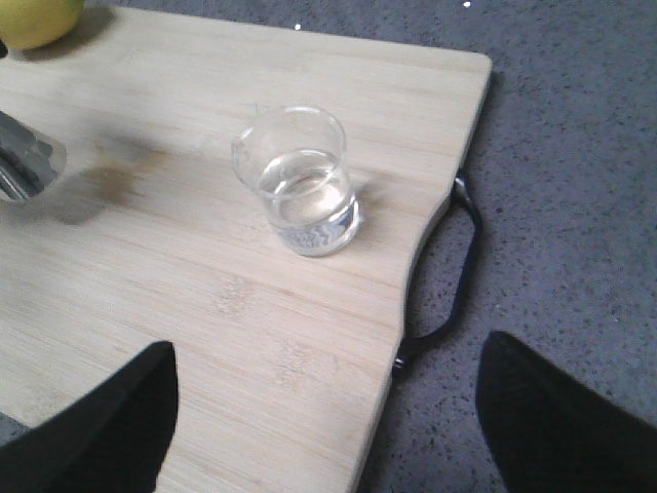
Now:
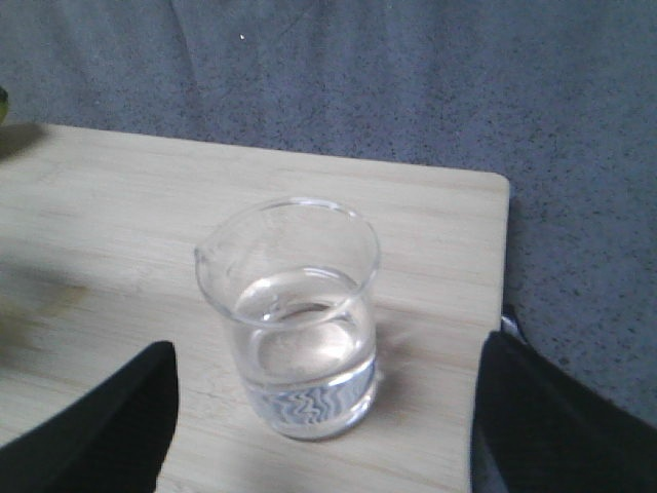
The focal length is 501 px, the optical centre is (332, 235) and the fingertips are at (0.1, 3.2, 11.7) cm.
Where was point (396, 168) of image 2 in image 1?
[399, 49]
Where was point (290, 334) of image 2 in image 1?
[295, 198]
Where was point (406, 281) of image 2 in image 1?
[389, 152]
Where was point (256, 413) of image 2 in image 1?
[280, 239]
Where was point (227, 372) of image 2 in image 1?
[262, 214]
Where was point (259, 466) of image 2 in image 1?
[282, 270]
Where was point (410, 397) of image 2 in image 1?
[378, 233]
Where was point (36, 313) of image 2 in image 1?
[134, 170]
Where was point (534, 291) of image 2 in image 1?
[493, 156]
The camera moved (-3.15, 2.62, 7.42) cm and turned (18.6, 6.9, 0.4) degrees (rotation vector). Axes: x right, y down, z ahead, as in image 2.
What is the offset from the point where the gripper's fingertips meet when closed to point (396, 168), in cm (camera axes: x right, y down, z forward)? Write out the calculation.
Match in image 1: (399, 49)
Lens distortion: small
Corrected for the turn = (399, 49) rotated by (-18.6, -6.9, -0.4) degrees = (335, 220)
Shift in x = 335 - 396 = -61 px
Pixels from centre = 335 - 332 = 3 px
Depth = (focal length * move right - pixels from centre * move ahead) / shift = (501 * (-3.15) - 3 * 7.42) / (-61) = (-1578.15 - 22.26) / (-61) = -1600.41 / (-61) = 26.2 cm
Right of the camera = (x - centre x) * depth / focal length = (396 - 332) * 26.2 / 501 = 3.3 cm
Down from the camera = (y - centre y) * depth / focal length = (168 - 235) * 26.2 / 501 = -3.5 cm
From the fingertips = (right, down, depth) - fingertips = (3.3, -3.5, 26.2) - (0.1, 3.2, 11.7) = (3.2, -6.7, 14.5) cm
Would the fingertips close on that exact spot? no
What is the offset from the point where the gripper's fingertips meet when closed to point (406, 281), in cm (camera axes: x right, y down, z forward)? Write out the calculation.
Match in image 1: (389, 152)
Lens distortion: small
Corrected for the turn = (389, 152) rotated by (-18.6, -6.9, -0.4) degrees = (328, 316)
Shift in x = 328 - 406 = -78 px
Pixels from centre = 328 - 332 = -4 px
Depth = (focal length * move right - pixels from centre * move ahead) / shift = (501 * (-3.15) - (-4) * 7.42) / (-78) = (-1578.15 - (-29.68)) / (-78) = -1548.47 / (-78) = 19.9 cm
Right of the camera = (x - centre x) * depth / focal length = (406 - 332) * 19.9 / 501 = 2.9 cm
Down from the camera = (y - centre y) * depth / focal length = (281 - 235) * 19.9 / 501 = 1.8 cm
From the fingertips = (right, down, depth) - fingertips = (2.9, 1.8, 19.9) - (0.1, 3.2, 11.7) = (2.8, -1.4, 8.2) cm
Would the fingertips close on that exact spot? no
